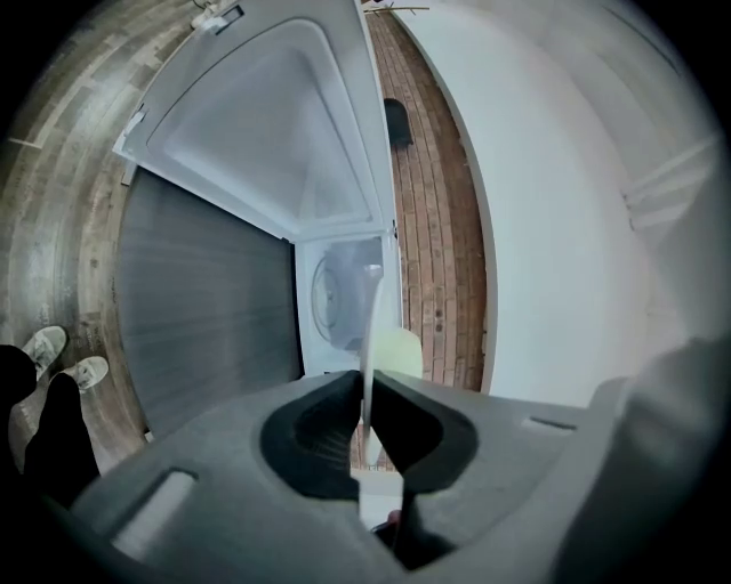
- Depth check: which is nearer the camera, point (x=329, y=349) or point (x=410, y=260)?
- point (x=329, y=349)
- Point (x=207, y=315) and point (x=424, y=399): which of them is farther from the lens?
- point (x=207, y=315)
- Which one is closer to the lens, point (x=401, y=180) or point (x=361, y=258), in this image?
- point (x=361, y=258)
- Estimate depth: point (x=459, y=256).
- 77 centimetres
